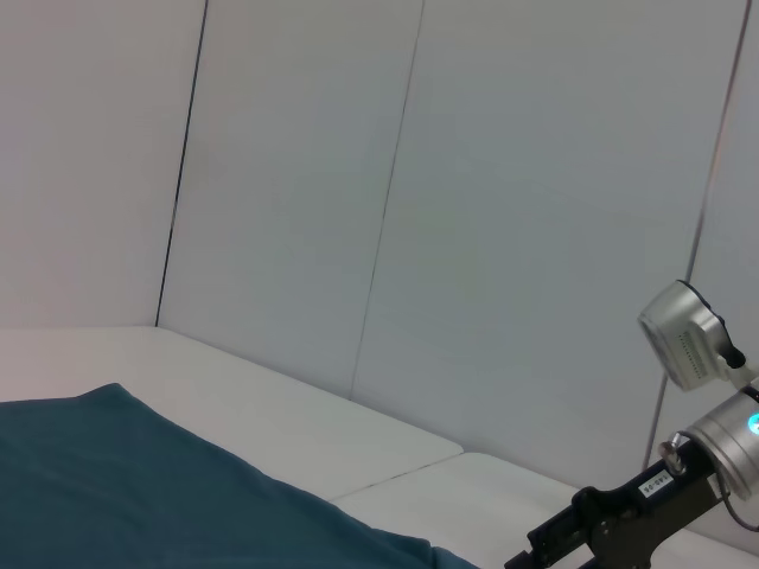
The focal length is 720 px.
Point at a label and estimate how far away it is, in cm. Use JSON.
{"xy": [662, 479], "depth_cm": 47.9}
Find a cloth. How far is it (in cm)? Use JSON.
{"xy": [109, 486], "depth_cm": 56.4}
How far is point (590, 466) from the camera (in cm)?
79.9
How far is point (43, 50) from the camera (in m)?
0.942
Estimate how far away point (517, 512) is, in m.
0.689
